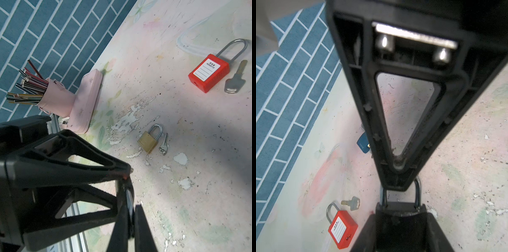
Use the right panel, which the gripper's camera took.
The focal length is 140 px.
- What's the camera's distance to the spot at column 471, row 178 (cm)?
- 17.2cm
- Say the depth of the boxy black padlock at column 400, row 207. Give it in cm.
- 8.5cm
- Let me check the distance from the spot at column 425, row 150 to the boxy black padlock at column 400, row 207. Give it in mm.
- 40mm
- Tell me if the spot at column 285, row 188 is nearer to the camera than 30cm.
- No
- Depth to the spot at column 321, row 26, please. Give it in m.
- 0.564m
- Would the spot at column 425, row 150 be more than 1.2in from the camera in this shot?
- Yes
